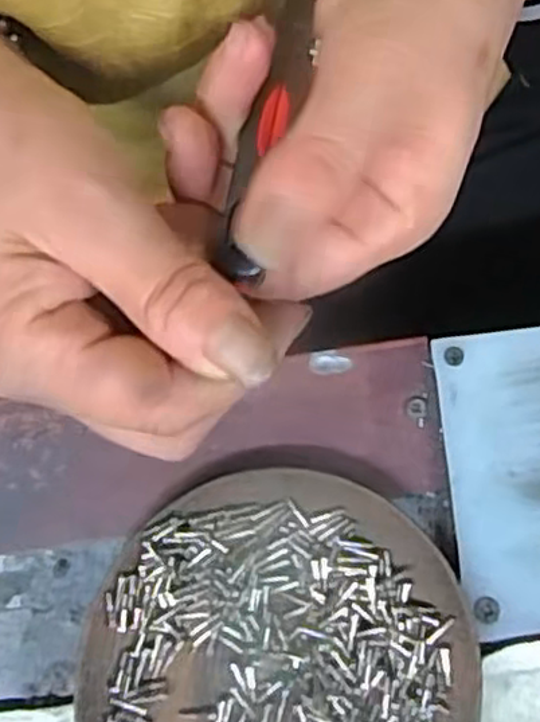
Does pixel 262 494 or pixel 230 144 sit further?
pixel 262 494

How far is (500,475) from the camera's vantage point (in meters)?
0.27

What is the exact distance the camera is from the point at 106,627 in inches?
10.46

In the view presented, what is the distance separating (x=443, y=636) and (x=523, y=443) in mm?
64

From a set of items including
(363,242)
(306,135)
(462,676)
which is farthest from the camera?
(462,676)

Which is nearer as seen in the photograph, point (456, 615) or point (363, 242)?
point (363, 242)

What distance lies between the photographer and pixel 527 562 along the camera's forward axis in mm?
269

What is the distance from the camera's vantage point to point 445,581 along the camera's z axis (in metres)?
0.26

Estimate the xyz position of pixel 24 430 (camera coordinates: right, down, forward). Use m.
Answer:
(-0.078, 0.021, 0.283)

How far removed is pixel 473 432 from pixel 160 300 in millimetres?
123

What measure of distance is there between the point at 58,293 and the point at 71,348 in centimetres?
1.5

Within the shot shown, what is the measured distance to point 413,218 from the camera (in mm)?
221

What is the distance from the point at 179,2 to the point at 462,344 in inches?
5.41

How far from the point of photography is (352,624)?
0.27m

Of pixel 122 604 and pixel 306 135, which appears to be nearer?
pixel 306 135

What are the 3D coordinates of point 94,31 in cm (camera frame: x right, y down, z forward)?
(-5.0, -9.4, 23.7)

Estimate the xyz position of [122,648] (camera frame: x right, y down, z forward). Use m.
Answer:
(-0.043, 0.085, 0.267)

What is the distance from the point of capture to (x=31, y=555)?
0.28m

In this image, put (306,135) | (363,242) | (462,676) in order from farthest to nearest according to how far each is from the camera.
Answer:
(462,676) > (363,242) > (306,135)

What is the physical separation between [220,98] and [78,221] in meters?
0.06

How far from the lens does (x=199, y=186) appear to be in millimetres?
225

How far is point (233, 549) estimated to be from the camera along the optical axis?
271 millimetres

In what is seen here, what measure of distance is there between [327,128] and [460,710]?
175 millimetres
